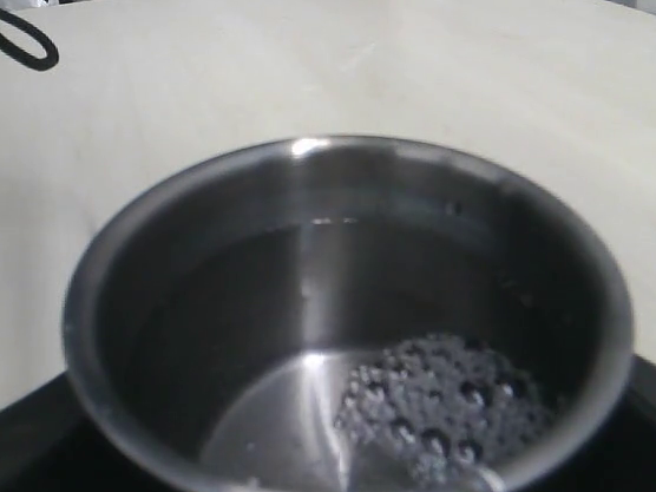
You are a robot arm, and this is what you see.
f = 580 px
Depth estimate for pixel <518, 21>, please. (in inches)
Roughly 18.9 in.

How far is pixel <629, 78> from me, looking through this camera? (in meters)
Roughly 0.381 m.

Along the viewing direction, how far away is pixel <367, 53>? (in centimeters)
Roughly 42.0 cm.

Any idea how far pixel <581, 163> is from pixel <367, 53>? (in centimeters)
Roughly 18.9 cm.

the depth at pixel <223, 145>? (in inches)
Roughly 12.1 in.

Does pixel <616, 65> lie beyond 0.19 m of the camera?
Yes.

